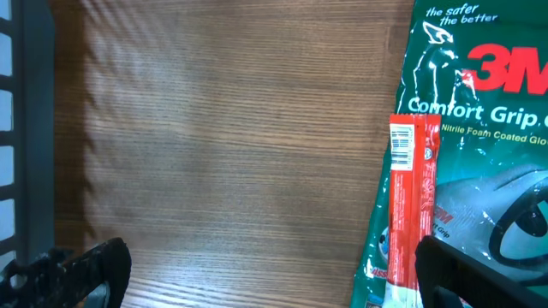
- Give me the range from the camera to the red stick pack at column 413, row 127. Answer in m. Round it. Format: JSON
- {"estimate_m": 0.19}
- What left-right shift would put the TCP in line with the red stick pack in m? Round it. Format: JSON Use signs: + is left.
- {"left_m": -0.10}
